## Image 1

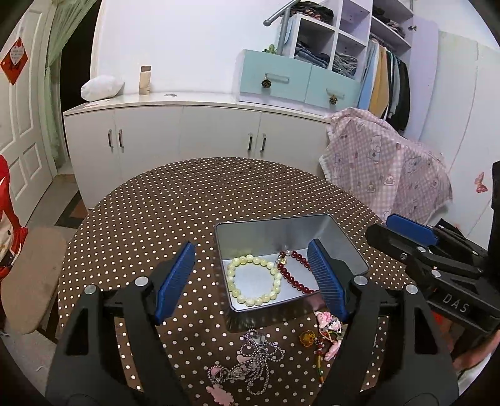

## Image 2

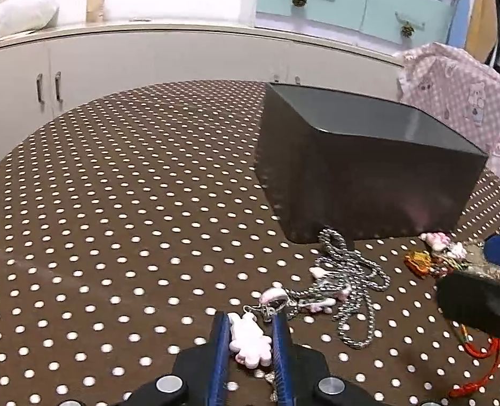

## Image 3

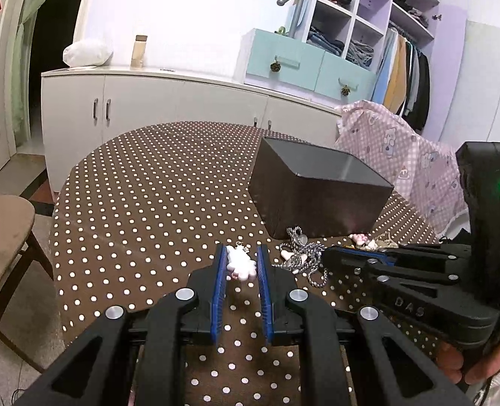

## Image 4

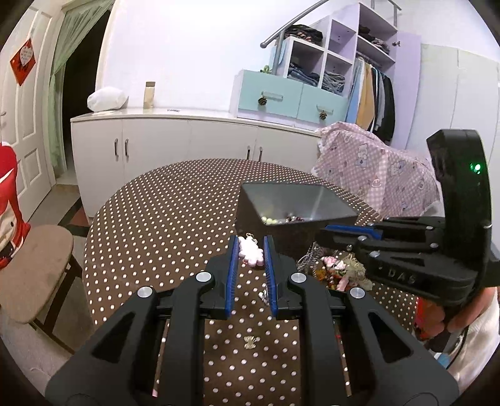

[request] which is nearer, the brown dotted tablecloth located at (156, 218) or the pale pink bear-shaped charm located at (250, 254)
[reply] the pale pink bear-shaped charm
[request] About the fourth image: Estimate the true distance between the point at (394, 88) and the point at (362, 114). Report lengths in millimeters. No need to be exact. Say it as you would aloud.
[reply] five hundred twelve millimetres
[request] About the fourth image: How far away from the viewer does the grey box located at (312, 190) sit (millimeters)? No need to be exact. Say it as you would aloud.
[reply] two hundred seventy-one millimetres
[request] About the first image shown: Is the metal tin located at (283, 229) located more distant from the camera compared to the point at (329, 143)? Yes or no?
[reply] no
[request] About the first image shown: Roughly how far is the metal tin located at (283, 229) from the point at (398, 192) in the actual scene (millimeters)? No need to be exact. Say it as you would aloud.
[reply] seven hundred eighty-eight millimetres
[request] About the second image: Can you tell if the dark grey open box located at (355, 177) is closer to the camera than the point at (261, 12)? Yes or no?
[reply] yes
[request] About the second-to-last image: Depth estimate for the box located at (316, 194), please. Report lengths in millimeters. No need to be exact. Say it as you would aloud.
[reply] one hundred ninety-three millimetres
